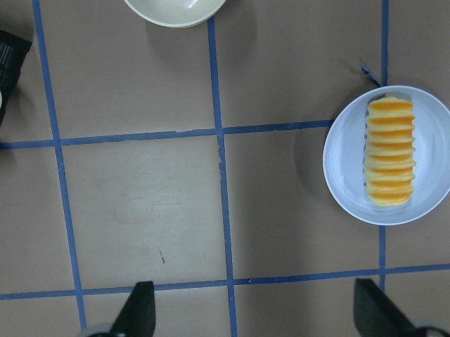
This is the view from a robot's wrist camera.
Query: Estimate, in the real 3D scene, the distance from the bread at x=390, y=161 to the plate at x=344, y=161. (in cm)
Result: approx 6.3 centimetres
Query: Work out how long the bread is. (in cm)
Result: 15.4 centimetres end to end.
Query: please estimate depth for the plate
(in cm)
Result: 48.7 centimetres or so.
